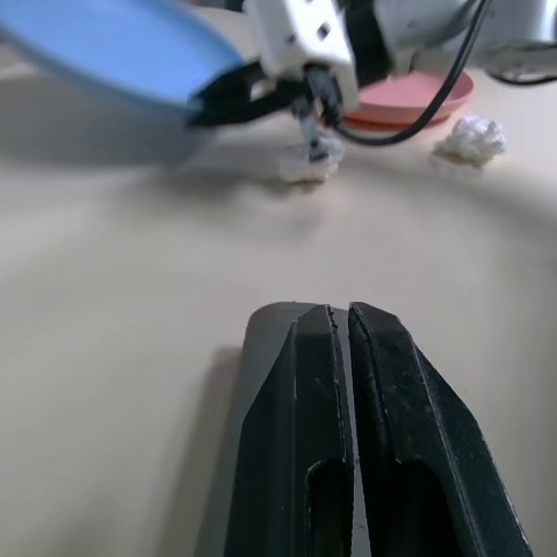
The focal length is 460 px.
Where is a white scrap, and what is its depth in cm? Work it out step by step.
Location: (477, 139)
Opposite edges: (450, 134), (506, 148)
Size in pixels = sqrt((506 - 450)^2 + (148 - 134)^2) = 58 px
True size: about 4.3 cm
Depth = focal length * true size / size in pixels = 460 * 4.3 / 58 = 34.1 cm
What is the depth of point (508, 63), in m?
0.267
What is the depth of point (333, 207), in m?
0.287
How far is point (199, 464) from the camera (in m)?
0.161
